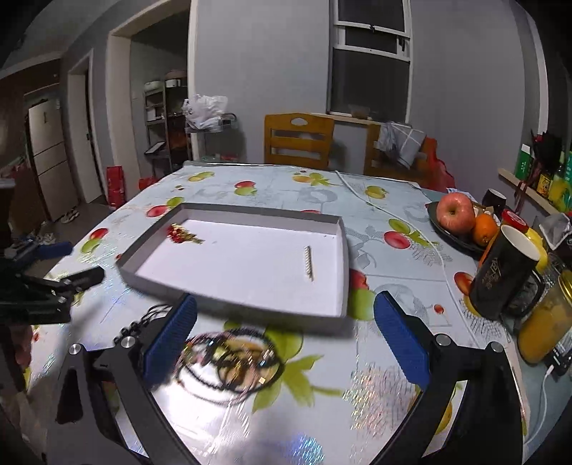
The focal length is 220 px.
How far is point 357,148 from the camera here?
1.233 meters

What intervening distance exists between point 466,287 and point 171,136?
8.977 ft

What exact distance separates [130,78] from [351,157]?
2421 mm

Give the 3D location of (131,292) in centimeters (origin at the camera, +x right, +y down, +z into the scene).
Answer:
(-20.8, 7.9, 24.2)

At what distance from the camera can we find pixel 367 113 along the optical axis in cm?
112.0

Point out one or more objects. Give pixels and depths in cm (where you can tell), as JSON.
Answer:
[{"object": "white cable", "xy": [393, 215]}, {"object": "thin pearl bar", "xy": [308, 263], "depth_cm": 30.2}, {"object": "black mug", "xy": [501, 272]}]

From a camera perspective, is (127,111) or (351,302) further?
(127,111)

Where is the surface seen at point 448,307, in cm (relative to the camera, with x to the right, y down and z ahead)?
(22.7, 10.0, 22.6)

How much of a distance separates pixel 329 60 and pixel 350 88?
9.10 inches

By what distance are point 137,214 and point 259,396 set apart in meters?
0.450

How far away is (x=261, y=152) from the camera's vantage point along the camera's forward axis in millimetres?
1402

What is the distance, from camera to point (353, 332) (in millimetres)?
212

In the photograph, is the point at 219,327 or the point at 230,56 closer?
the point at 219,327

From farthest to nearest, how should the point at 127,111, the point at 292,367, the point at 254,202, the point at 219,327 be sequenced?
the point at 127,111, the point at 254,202, the point at 219,327, the point at 292,367

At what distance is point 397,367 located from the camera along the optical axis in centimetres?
17.1

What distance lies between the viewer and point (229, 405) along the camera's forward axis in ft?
0.475

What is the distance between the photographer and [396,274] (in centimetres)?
28.7

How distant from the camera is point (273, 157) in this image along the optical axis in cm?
127.7
